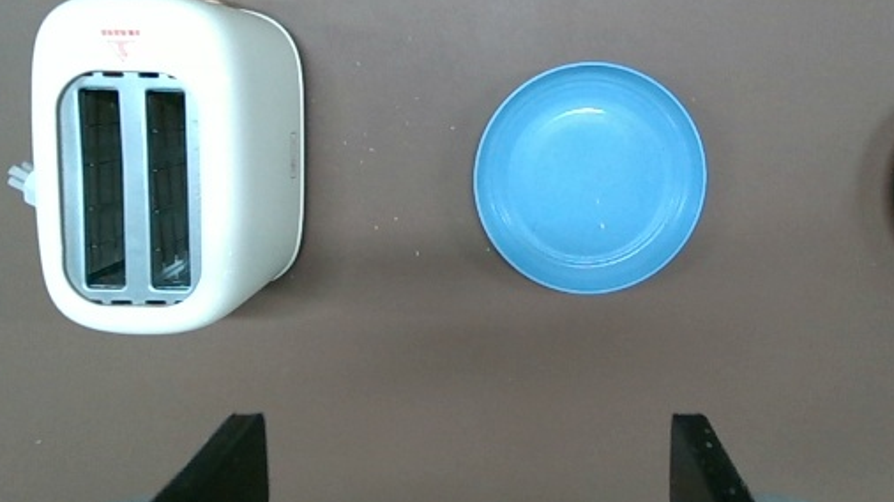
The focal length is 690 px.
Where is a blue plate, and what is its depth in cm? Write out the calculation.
Position in the image: (589, 170)
Edges: (474, 177), (705, 177)
Size in pixels = 705 − 474 = 231 px
Actual size ≈ 19.8 cm
Depth = focal length × actual size / size in pixels = 690 × 19.8 / 231 = 59.1 cm
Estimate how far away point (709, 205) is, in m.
0.61
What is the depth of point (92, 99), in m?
0.45
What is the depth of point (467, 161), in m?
0.60
